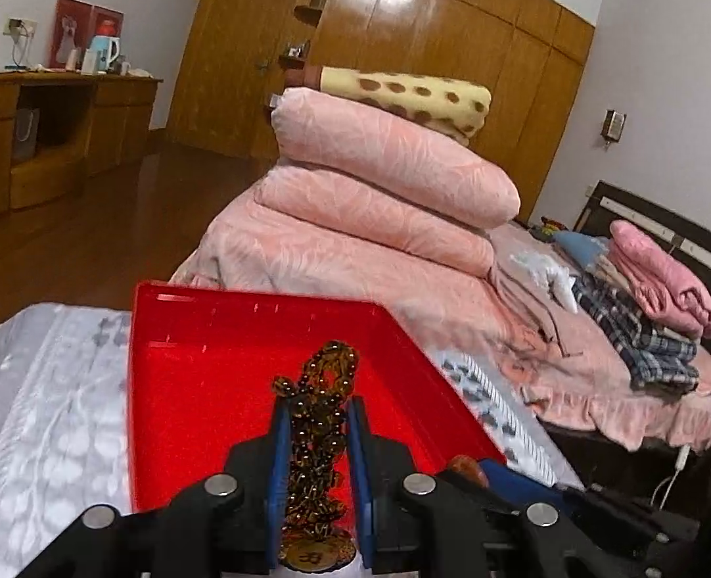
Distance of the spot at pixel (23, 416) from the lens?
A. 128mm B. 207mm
B.
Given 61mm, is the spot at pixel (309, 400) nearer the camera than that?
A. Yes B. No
B.
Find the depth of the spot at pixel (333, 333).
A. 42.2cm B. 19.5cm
A.
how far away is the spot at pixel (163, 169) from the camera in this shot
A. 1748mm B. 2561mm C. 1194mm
B.
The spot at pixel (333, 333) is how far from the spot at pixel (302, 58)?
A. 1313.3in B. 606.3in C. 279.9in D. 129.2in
D.
